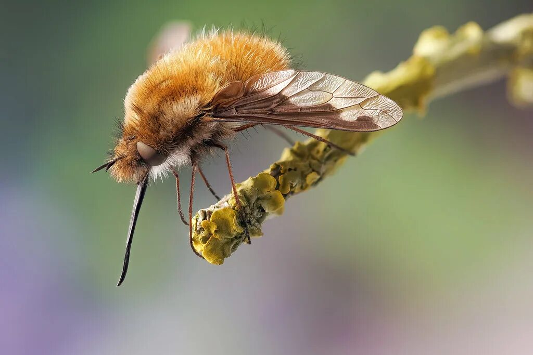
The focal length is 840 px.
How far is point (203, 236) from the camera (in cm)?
4.5
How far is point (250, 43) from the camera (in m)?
0.050
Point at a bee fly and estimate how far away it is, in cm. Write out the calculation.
Position in the image: (228, 107)
Opposite edges: (96, 169), (392, 101)
Span in the image = √((392 − 96)² + (169 − 101)²) = 304 px
Actual span ≈ 1.8 cm
Depth = focal length × actual span / span in the image = 840 × 1.8 / 304 = 5.0 cm
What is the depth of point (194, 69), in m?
0.048
